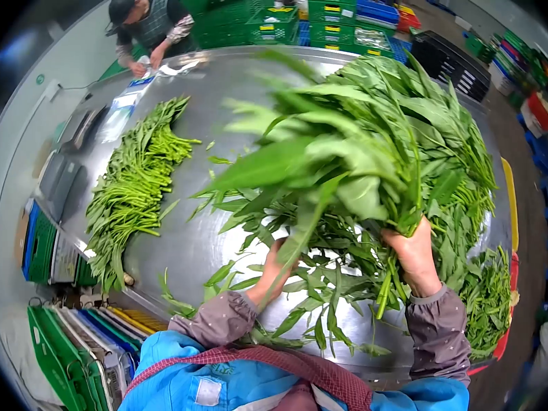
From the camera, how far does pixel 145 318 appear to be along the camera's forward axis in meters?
1.062

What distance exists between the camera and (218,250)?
20.58 inches

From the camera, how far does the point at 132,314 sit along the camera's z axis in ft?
3.338

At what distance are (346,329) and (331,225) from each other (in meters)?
0.259

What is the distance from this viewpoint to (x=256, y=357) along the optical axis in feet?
0.795

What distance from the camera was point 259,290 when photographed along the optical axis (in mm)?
354

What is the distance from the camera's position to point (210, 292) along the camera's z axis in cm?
48.6

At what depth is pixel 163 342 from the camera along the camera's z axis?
0.210 metres

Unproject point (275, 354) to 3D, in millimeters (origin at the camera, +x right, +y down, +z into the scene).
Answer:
(0, 229, 265)

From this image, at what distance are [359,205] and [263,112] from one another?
156 mm

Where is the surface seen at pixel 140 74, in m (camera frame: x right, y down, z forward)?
(-0.752, -0.737, 0.825)

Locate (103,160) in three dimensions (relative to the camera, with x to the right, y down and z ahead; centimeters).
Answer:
(-82.4, -22.1, 74.4)

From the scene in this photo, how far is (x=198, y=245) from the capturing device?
53.3cm

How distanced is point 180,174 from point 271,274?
17.60 inches

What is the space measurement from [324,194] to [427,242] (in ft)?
0.618

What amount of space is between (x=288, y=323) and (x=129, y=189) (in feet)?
1.882

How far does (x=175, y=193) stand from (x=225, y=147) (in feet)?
0.696

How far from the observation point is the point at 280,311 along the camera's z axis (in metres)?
0.454
